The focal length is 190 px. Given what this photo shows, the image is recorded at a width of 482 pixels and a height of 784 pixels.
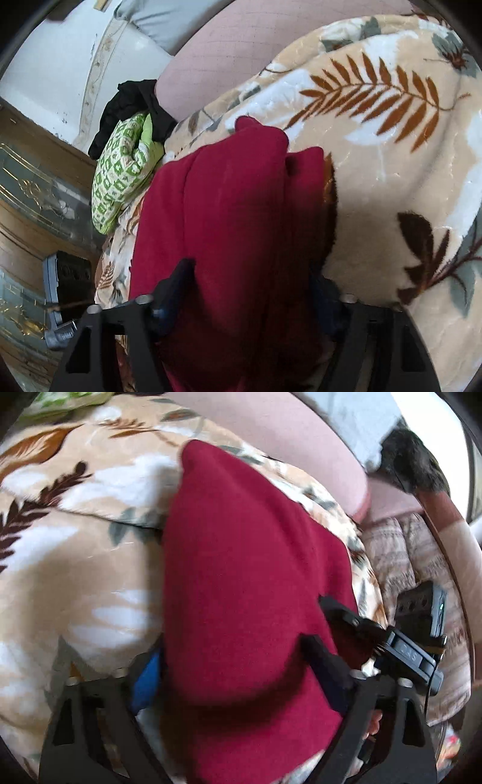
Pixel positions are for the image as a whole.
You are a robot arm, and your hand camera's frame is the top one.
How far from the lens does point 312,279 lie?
0.096 meters

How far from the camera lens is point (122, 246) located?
48.7cm

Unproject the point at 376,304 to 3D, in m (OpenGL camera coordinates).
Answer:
(0.067, -0.046, -0.067)

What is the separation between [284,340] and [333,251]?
62 millimetres

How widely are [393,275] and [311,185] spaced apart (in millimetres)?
76

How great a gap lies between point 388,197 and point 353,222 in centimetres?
2.8

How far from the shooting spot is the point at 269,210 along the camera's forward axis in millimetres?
97

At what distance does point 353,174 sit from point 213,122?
33.2 cm

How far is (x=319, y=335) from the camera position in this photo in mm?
82

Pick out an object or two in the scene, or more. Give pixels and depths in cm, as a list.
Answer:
- green patterned cushion (120, 169): 40.5 cm

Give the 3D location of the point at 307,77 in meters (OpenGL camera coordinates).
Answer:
(0.073, 0.152, -0.157)

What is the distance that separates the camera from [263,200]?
97 mm

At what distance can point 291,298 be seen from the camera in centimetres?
9.9

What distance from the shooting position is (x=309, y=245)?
0.366ft

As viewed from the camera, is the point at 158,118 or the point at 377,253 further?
the point at 158,118

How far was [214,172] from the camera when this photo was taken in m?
0.122

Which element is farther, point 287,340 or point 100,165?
point 100,165

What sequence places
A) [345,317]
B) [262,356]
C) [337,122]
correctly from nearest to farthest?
[345,317], [262,356], [337,122]
